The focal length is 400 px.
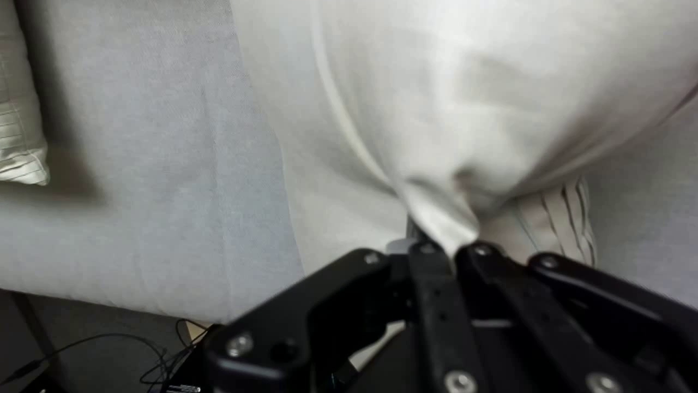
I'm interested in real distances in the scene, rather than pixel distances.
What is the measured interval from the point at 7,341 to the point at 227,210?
1.57 metres

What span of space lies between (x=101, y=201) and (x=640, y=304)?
58.5 cm

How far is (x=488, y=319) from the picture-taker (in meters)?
0.10

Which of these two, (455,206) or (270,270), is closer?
(455,206)

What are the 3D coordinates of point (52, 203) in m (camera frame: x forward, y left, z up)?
(0.549, 0.410, -0.009)

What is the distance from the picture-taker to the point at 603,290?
0.11 m

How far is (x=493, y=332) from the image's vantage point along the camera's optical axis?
9.4 cm

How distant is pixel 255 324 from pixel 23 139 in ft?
1.64

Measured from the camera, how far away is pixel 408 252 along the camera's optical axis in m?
0.13

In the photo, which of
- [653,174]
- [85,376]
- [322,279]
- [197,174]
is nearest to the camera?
[322,279]

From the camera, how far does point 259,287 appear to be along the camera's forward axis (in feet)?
1.73

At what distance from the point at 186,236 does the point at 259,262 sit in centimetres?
10.2

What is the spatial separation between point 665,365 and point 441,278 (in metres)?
0.05

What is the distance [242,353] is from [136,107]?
1.478 ft

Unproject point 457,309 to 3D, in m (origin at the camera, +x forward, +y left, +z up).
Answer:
(0.092, -0.024, -0.026)

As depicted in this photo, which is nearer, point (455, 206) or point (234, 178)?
point (455, 206)

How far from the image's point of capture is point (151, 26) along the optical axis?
1.334 ft

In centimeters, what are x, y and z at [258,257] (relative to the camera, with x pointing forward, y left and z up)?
(50.4, 11.8, -7.7)

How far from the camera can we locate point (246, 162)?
1.474 feet

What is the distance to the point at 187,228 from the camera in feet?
1.68

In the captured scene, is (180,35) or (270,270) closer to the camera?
(180,35)

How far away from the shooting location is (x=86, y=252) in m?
0.57

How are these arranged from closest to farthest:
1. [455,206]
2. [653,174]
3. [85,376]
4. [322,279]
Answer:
[322,279] → [455,206] → [653,174] → [85,376]
